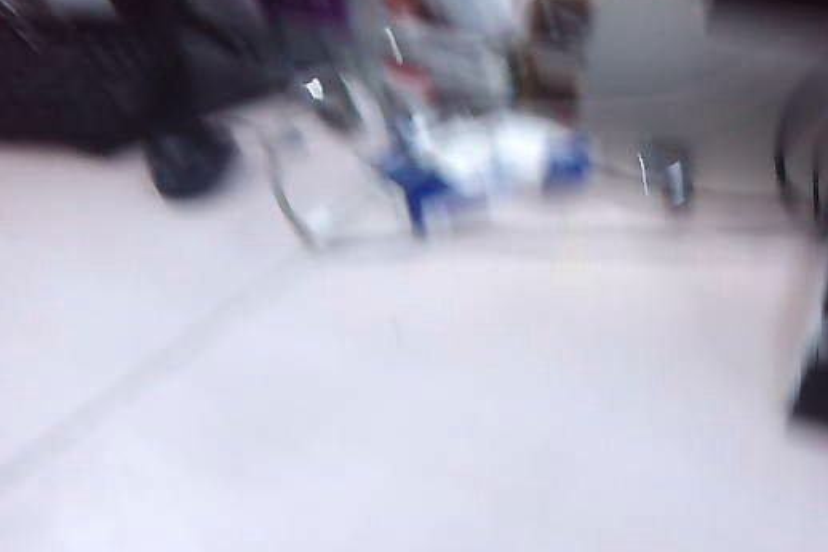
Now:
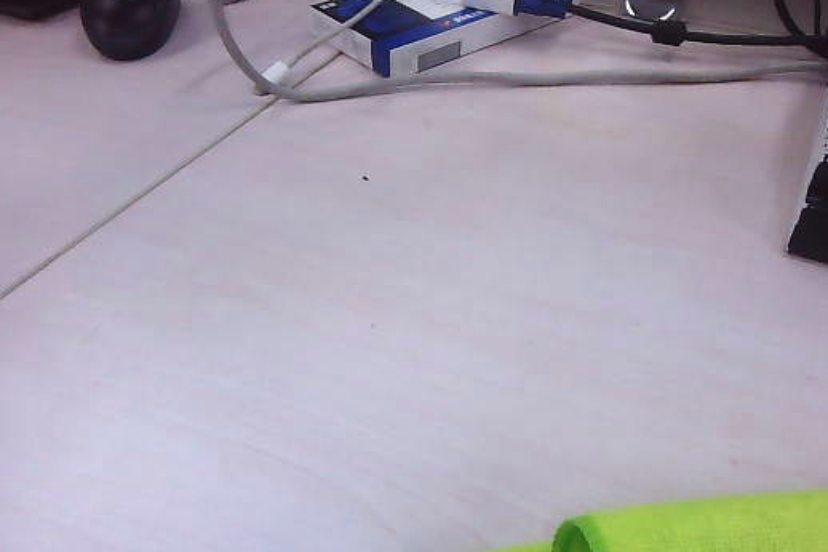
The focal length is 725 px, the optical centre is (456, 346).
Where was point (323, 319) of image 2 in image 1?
[355, 470]
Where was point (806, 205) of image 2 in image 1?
[800, 380]
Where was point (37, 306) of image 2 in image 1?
[97, 447]
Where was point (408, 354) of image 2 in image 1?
[431, 509]
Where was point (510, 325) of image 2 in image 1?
[526, 483]
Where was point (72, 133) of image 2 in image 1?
[134, 273]
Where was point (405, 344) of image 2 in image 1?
[429, 499]
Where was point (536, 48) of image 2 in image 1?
[558, 205]
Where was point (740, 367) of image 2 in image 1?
[739, 536]
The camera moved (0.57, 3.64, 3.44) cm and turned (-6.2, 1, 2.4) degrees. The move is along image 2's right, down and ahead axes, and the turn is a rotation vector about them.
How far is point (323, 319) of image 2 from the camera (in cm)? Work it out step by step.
In image 1: (355, 470)
Lens distortion: small
Corrected for the turn = (355, 470) rotated by (6.2, -1, -2.4) degrees = (347, 395)
Parallax in y = 395 - 319 = 76 px
Pixels from centre = 395 - 346 = 49 px
Depth = (focal length · move down - pixels from centre · move ahead) / parallax = (725 · 3.64 - 49 · 3.44) / 76 = (2639 - 168.56) / 76 = 2470.44 / 76 = 32.5 cm
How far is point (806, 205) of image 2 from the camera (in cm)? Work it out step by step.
In image 1: (800, 380)
Lens distortion: small
Corrected for the turn = (800, 380) rotated by (6.2, -1, -2.4) degrees = (785, 287)
Parallax in y = 287 - 205 = 82 px
Pixels from centre = 287 - 346 = -59 px
Depth = (focal length · move down - pixels from centre · move ahead) / parallax = (725 · 3.64 - (-59) · 3.44) / 82 = (2639 - (-202.96)) / 82 = 2841.96 / 82 = 34.7 cm
